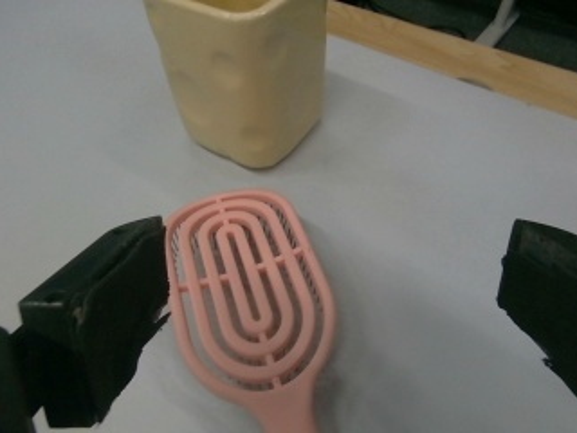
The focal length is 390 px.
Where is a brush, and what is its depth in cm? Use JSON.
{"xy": [249, 289], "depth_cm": 19.0}
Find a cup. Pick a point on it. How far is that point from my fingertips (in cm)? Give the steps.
Where the fingertips would meet: at (324, 239), depth: about 11.2 cm
Cup: at (246, 76), depth: about 20.5 cm
Forward = object depth - fingertip depth = 20.5 - 11.2 = 9.3 cm
Right of the fingertips: about -3.3 cm
Down from the fingertips: about -7.9 cm
Distance = sqrt(forward^2 + right^2 + down^2) = sqrt(9.3^2 + (-3.3)^2 + (-7.9)^2) = 12.6 cm
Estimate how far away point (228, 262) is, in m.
0.195
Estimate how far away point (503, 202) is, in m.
0.250
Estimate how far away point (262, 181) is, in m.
0.267
